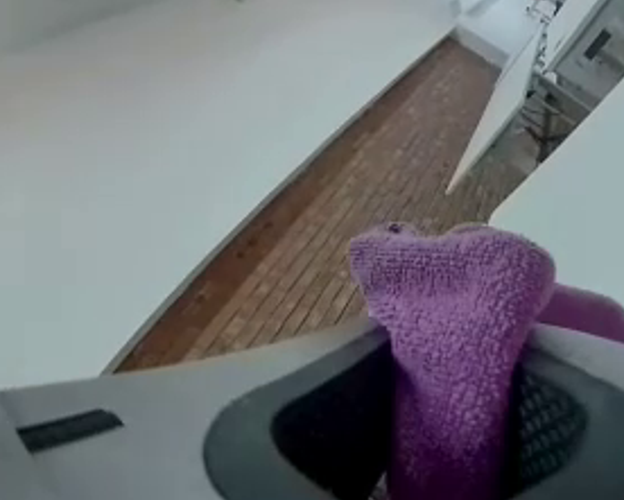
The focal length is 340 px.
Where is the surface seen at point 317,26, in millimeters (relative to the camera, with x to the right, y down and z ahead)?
(-53, -1648, 2258)

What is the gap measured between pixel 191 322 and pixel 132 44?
160.4 centimetres

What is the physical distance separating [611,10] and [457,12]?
3118mm

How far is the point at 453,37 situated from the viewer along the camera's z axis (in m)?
2.922

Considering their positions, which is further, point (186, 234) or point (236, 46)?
point (236, 46)

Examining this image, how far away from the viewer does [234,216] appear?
151.1cm

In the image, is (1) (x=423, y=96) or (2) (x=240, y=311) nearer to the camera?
(2) (x=240, y=311)

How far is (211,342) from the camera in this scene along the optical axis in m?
1.409

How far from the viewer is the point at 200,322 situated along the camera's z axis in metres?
1.434

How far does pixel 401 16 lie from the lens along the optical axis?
261.4 cm

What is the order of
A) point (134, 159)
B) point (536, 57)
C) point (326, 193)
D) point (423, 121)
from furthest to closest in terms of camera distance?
point (423, 121), point (326, 193), point (134, 159), point (536, 57)

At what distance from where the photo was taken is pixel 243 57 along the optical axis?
1.952m

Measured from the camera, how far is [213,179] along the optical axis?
156.5 cm

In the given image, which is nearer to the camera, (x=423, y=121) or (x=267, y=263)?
(x=267, y=263)

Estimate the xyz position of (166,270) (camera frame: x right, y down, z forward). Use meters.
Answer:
(-0.549, 0.090, 1.366)

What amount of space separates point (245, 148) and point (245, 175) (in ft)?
0.533

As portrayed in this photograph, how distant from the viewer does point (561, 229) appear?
378mm

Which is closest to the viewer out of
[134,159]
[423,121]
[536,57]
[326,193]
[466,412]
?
[466,412]

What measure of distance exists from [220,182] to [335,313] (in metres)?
0.757

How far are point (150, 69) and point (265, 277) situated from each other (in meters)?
1.303

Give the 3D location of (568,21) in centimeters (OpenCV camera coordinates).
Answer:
(86.0, -77.2, 76.9)

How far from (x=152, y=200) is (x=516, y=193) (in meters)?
1.389

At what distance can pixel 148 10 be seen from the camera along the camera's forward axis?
78.24 inches
